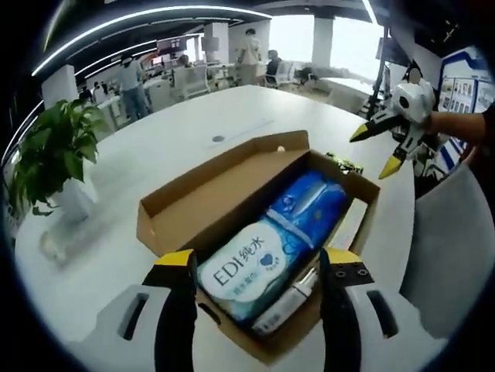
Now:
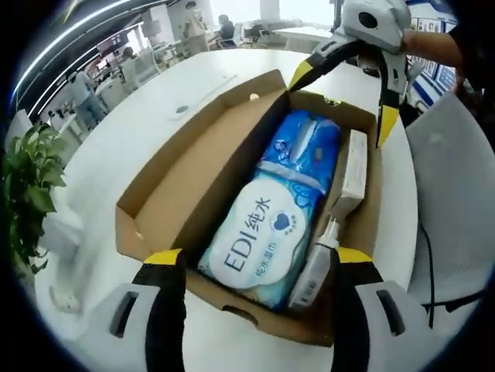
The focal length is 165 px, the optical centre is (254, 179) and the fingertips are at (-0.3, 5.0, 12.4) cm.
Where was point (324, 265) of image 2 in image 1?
[292, 305]
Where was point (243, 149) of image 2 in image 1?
[258, 193]
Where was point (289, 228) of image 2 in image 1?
[270, 266]
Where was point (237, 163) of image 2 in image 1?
[250, 203]
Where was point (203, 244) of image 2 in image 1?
[201, 257]
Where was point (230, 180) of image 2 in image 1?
[240, 216]
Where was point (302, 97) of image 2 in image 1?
[320, 160]
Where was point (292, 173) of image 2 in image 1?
[289, 225]
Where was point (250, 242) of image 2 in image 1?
[238, 267]
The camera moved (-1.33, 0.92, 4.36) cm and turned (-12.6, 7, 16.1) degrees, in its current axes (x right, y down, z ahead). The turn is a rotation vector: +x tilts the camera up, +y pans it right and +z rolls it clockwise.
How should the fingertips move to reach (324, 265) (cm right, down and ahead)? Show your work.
Match in image 1: (292, 305)
Lens distortion: too large to triangulate
Depth by eye ≈ 14.9 cm
Right of the camera ≈ 7.6 cm
Down from the camera ≈ 9.3 cm
From the fingertips = (right, down, depth) - fingertips = (7.6, 9.3, 14.9) - (-0.3, 5.0, 12.4) = (7.9, 4.3, 2.5) cm
Between the fingers? no
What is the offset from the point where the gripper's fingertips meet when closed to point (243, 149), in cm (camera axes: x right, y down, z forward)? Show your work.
Match in image 1: (258, 193)
Lens distortion: small
Corrected for the turn = (258, 193) rotated by (12.6, -7, -16.1) degrees = (237, 158)
Disparity in y = 158 - 149 = 9 px, too small to triangulate
Depth by eye ≈ 17.5 cm
Right of the camera = (x - centre x) × depth / focal length = (243 - 254) × 17.5 / 165 = -1.2 cm
Down from the camera = (y - centre y) × depth / focal length = (149 - 179) × 17.5 / 165 = -3.2 cm
From the fingertips = (right, down, depth) - fingertips = (-1.2, -3.2, 17.5) - (-0.3, 5.0, 12.4) = (-0.9, -8.2, 5.1) cm
Between the fingers? no
